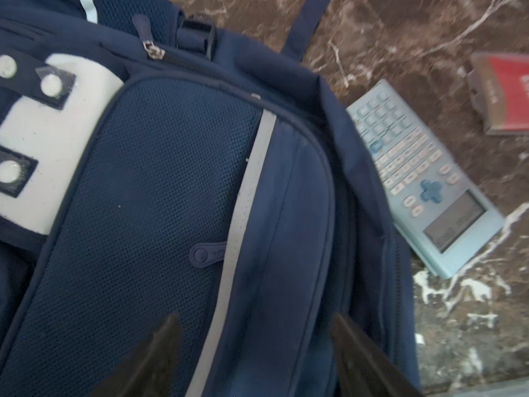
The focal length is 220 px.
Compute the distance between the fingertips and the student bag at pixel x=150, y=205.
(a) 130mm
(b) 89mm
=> b
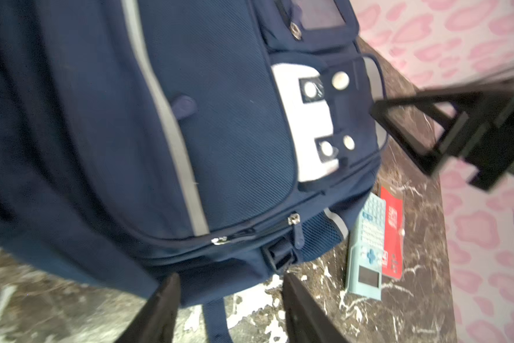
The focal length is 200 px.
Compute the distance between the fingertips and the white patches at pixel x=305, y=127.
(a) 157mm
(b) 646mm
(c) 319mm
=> a
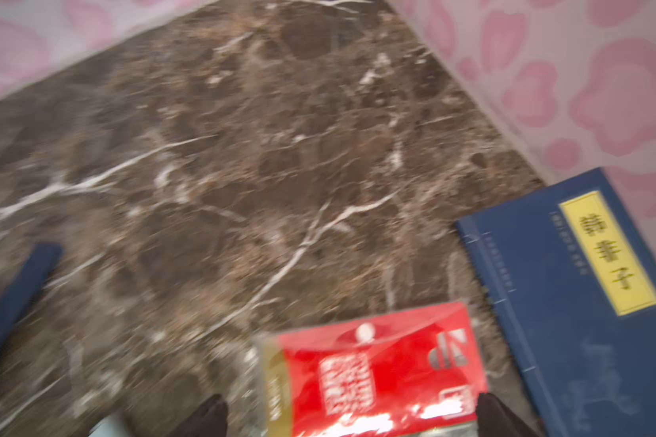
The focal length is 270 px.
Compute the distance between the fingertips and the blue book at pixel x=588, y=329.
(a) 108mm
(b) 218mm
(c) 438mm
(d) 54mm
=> b
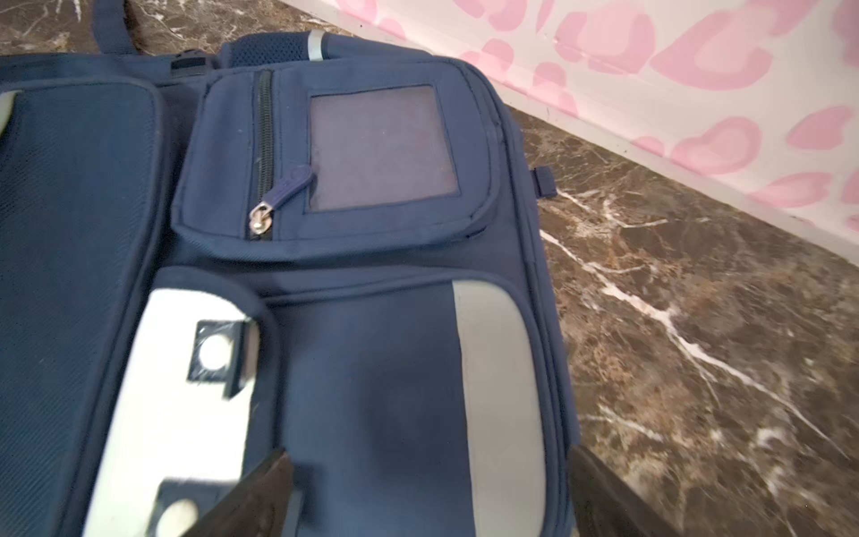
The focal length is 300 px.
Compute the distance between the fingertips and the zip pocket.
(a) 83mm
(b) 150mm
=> b
